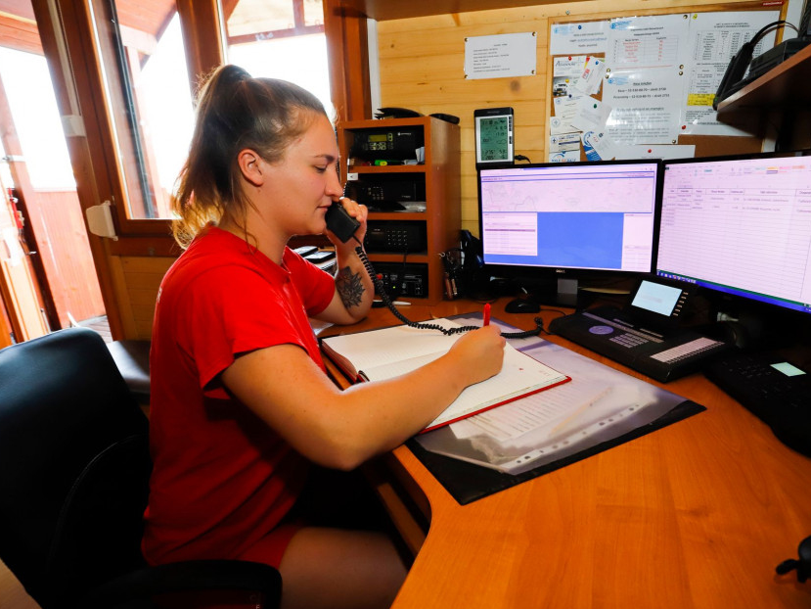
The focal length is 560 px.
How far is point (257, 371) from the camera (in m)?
0.899
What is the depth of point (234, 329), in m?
0.905
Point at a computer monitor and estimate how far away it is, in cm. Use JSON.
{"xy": [760, 225], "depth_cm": 125.6}
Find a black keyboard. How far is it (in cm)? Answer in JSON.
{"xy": [792, 403], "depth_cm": 102.5}
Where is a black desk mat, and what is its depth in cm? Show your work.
Pixel: (495, 481)
Edges: (438, 481), (703, 410)
Apparent span = sqrt((703 - 438)^2 + (481 - 410)^2) = 274 px
Real span ≈ 42.7 cm
Distance = focal length * real span / apparent span = 560 * 42.7 / 274 = 87.3 cm
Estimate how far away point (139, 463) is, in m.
1.133
